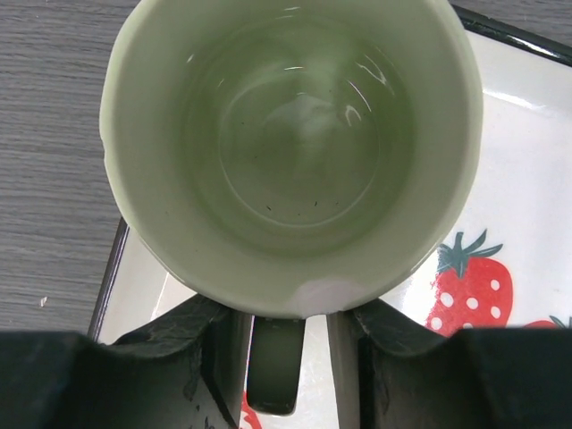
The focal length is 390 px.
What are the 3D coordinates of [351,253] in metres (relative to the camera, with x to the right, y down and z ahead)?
(0.018, 0.011, 0.105)

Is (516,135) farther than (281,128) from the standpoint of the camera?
Yes

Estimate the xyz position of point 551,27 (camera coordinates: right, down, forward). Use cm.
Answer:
(11.5, -8.1, 16.3)

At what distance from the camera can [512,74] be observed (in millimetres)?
160

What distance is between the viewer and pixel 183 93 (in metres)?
0.116

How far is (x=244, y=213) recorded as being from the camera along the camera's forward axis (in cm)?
13.4

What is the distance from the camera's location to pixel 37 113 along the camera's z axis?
0.598 feet

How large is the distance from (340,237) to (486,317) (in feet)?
0.349

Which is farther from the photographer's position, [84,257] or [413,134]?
[84,257]

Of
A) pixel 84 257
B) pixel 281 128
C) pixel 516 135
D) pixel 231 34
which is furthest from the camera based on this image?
pixel 84 257

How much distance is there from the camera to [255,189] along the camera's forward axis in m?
0.137

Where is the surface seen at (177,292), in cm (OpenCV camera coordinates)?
(-5.1, 3.7, 18.4)

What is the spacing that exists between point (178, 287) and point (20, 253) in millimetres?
82

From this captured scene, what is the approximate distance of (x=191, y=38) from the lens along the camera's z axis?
107 mm

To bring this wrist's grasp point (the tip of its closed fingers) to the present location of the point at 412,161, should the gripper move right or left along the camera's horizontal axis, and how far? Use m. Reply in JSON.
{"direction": "right", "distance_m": 0.034}

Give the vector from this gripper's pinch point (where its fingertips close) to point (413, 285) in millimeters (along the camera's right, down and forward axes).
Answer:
(59, 13, 29)

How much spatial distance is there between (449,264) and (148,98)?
14.3 cm

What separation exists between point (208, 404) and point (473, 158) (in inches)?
3.09

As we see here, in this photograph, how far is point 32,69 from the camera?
18.0 centimetres

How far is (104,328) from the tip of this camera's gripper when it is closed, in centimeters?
9.6

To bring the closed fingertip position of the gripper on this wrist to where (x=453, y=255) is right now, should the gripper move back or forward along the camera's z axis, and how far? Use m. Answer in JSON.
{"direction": "forward", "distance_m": 0.026}

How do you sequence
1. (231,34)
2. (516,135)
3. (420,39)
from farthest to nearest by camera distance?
(516,135) > (231,34) > (420,39)

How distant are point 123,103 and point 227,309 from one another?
5.6cm

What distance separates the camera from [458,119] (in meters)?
0.092

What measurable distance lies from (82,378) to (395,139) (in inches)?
4.16

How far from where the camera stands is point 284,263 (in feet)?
0.359
